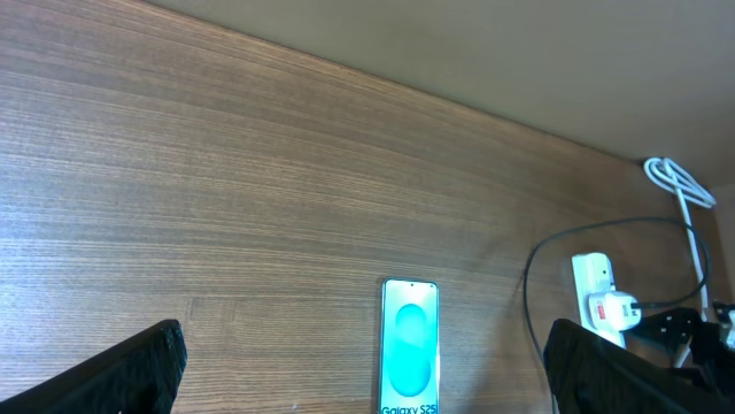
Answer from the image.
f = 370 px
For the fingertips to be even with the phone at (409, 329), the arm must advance 23cm.
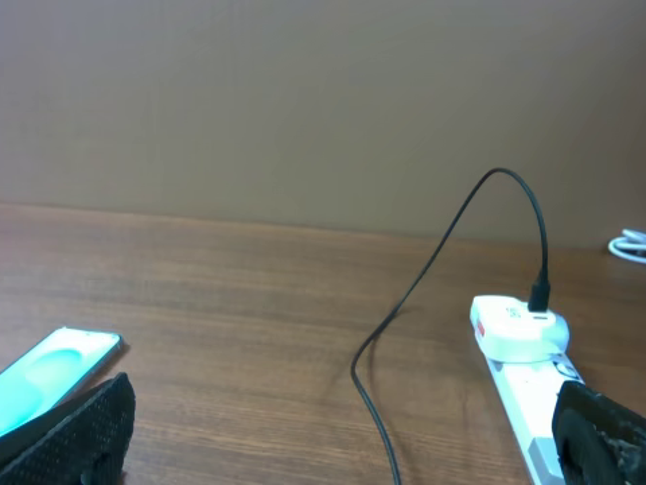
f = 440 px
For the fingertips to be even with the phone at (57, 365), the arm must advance 21cm.
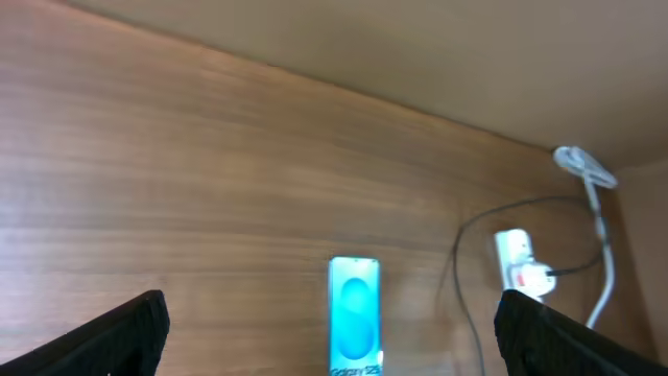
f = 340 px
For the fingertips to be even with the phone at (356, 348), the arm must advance 21cm.
